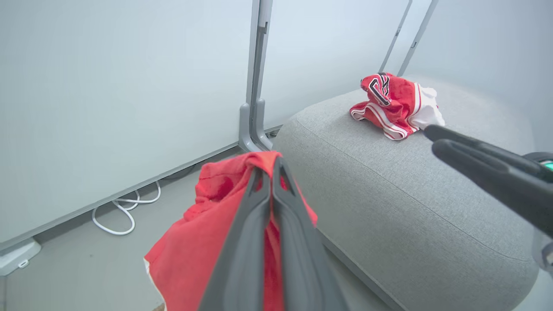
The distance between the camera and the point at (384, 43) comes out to 50.5 in.
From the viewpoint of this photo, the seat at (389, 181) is 15.5 in away.
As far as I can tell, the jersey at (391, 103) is 16.4 in from the camera.
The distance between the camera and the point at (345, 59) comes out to 42.7 in.
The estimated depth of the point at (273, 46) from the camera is 28.0 in.
